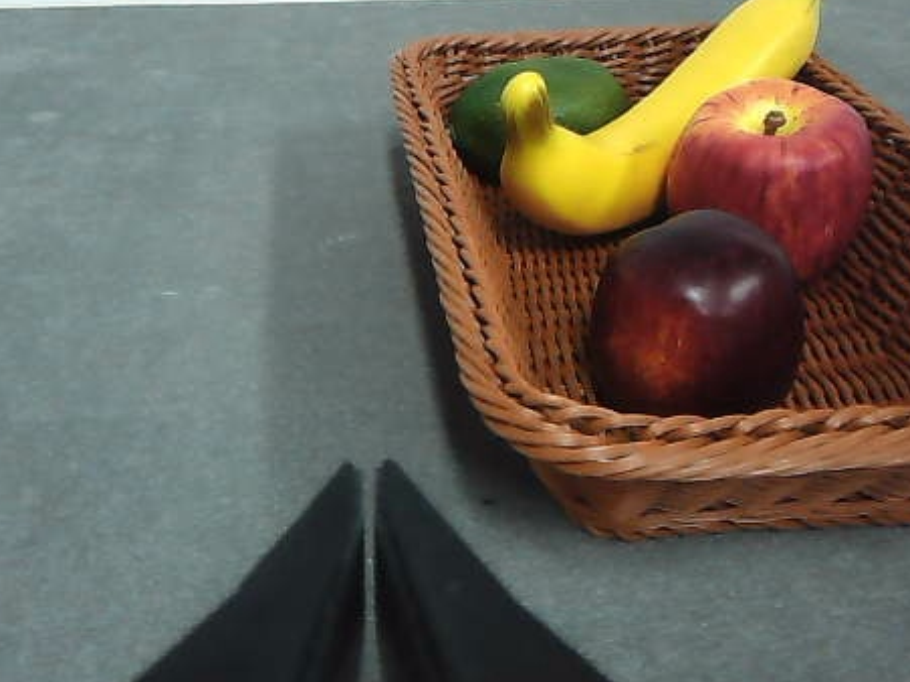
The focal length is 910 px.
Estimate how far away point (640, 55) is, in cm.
44.9
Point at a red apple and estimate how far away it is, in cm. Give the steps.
Location: (773, 170)
Opposite edges: (693, 123), (867, 213)
Apparent span = sqrt((867 - 693)^2 + (213 - 123)^2) = 196 px
Actual span ≈ 6.7 cm
Distance from the camera = focal length * actual span / apparent span = 910 * 6.7 / 196 = 31.1 cm
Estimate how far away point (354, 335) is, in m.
0.34
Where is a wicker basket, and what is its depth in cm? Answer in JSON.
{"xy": [757, 450], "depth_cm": 21.0}
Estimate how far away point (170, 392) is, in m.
0.32
